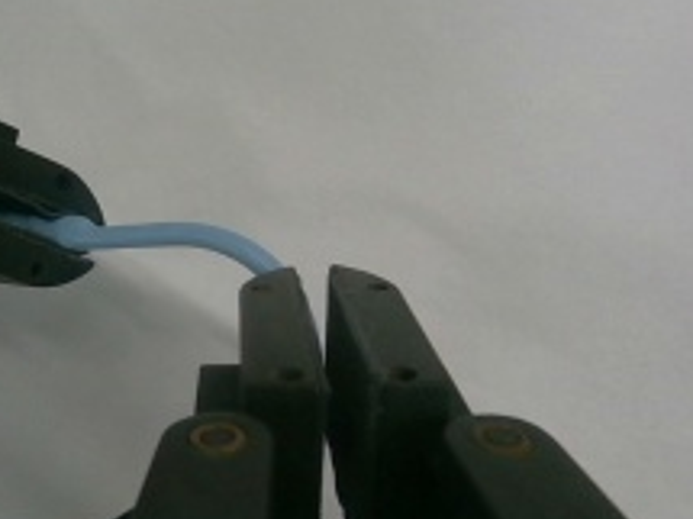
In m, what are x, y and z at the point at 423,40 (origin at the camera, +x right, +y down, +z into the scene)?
(0.018, -0.053, 0.178)

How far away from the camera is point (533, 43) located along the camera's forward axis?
0.18 m

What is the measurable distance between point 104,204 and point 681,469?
15.0 cm

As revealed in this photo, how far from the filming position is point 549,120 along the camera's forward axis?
0.585 feet

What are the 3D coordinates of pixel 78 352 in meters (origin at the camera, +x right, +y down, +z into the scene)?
(-0.065, 0.023, 0.163)

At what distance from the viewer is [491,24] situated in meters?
0.18

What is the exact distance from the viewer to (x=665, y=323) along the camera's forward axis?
6.91 inches

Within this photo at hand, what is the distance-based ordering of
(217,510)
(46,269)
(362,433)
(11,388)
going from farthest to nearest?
(11,388) → (46,269) → (362,433) → (217,510)

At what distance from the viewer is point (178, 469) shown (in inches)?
2.45

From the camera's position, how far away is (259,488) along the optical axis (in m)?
0.06

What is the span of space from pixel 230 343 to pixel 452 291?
0.179 ft

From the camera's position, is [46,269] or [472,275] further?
[472,275]

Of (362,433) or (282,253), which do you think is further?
(282,253)

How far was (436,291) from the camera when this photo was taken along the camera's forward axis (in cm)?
17.2

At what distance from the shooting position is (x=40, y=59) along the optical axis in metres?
0.17

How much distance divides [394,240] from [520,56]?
2.13 inches

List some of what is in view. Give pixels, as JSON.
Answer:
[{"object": "wire", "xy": [188, 236]}]

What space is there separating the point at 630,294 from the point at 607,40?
6.2cm
